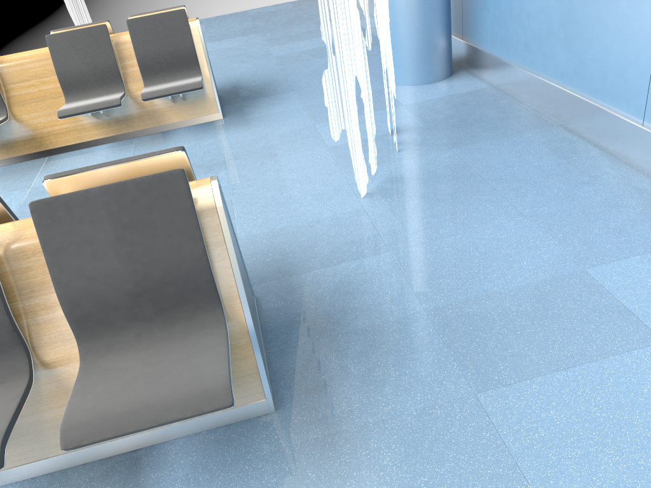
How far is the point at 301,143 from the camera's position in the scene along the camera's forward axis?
4.20 metres

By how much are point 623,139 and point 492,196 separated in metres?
0.84

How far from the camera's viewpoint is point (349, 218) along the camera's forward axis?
10.3 ft

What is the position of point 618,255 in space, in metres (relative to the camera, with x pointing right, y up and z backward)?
(1.32, -0.05, -2.53)

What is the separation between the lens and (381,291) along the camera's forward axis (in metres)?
2.56

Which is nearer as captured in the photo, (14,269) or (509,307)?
(14,269)

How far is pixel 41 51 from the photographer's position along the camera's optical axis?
4652mm

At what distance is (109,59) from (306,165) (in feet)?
6.85

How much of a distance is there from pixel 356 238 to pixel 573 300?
1.11 metres

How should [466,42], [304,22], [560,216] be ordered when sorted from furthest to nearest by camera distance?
[304,22]
[466,42]
[560,216]

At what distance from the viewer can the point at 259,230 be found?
3.20m

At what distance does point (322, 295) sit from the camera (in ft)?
8.55

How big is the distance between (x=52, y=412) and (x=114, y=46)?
3.64m

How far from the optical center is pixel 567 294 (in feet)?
7.75

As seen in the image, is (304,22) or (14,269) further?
(304,22)

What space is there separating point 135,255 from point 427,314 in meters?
1.22

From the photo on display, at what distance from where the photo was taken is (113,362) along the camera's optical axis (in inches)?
72.4

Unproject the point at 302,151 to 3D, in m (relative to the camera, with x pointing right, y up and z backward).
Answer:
(-0.16, 0.67, -4.06)

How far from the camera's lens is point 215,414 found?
2028mm

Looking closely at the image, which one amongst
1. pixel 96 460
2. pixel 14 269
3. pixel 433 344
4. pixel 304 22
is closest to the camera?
pixel 14 269

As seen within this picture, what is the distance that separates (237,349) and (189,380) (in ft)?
1.10

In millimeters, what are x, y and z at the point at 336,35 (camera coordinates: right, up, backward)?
(55, 1036, -2798)

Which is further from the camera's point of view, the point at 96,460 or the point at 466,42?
the point at 466,42
